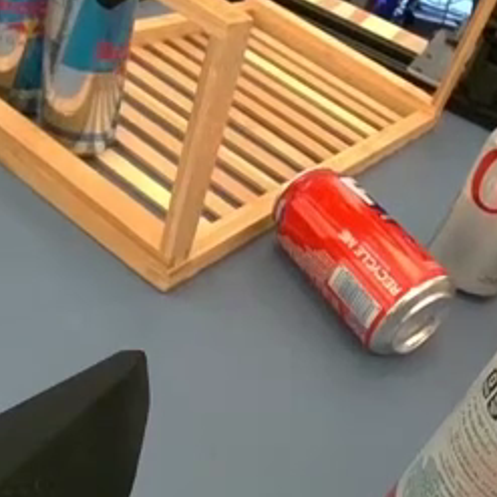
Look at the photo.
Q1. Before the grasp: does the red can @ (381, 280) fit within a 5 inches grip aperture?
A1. Yes.

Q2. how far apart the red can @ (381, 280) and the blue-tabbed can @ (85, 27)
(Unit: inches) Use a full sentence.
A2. In the real scene, the red can @ (381, 280) and the blue-tabbed can @ (85, 27) are separated by 8.6 inches, point to point.

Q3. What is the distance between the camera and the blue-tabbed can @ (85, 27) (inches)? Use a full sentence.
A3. The distance from the camera to the blue-tabbed can @ (85, 27) is 14.5 inches.

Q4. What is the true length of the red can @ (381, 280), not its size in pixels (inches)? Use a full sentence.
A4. Tip to tip, the red can @ (381, 280) measures about 4.8 inches.

